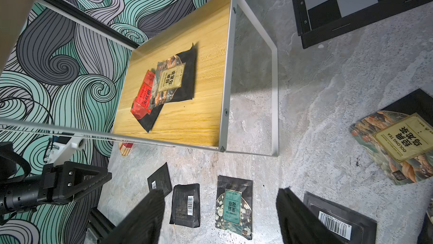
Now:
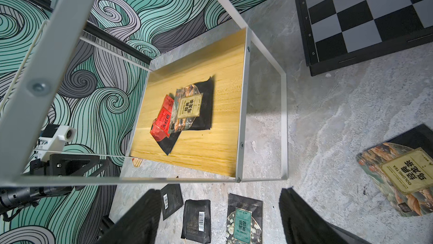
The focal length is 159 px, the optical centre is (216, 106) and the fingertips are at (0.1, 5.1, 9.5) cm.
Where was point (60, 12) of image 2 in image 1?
out of view
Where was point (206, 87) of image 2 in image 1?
[188, 57]
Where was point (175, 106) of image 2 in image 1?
[156, 80]
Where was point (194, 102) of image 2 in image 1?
[176, 73]
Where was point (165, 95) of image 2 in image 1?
[146, 70]
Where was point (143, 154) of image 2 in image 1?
[124, 135]
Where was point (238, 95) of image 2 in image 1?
[222, 59]
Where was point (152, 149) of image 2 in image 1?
[133, 128]
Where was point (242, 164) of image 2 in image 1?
[226, 133]
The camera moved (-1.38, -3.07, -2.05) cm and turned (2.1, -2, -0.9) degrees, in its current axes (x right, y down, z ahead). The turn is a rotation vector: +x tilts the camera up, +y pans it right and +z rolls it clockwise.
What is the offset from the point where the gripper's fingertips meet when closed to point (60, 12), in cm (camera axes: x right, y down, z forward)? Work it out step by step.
In image 1: out of view, so can't triangulate
Depth ≈ 8.1 cm
Right of the camera ≈ -8.0 cm
Down from the camera ≈ -4.5 cm
Offset = (right, down, depth) − fingertips = (-8.0, -4.5, 8.1) − (0.1, 5.1, 9.5) = (-8.1, -9.6, -1.4) cm
Is that point where the fingertips would close? no
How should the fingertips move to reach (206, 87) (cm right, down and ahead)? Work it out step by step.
In image 1: (188, 57)
Lens distortion: small
Corrected for the turn = (188, 57) rotated by (-2.1, 2, 0.9) degrees = (195, 63)
Parallax in y = 63 − 87 = -24 px
Pixels from centre = 63 − 106 = -43 px
Depth = (focal length × move down − pixels from centre × move ahead) ÷ parallax = (159 × (-3.07) − (-43) × (-2.05)) ÷ (-24) = (-488.13 − 88.15) ÷ (-24) = -576.28 ÷ (-24) = 24.0 cm
Right of the camera ≈ -1.6 cm
Down from the camera ≈ -2.6 cm
Offset = (right, down, depth) − fingertips = (-1.6, -2.6, 24.0) − (0.1, 5.1, 9.5) = (-1.7, -7.7, 14.5) cm
Is that point where the fingertips would close? no
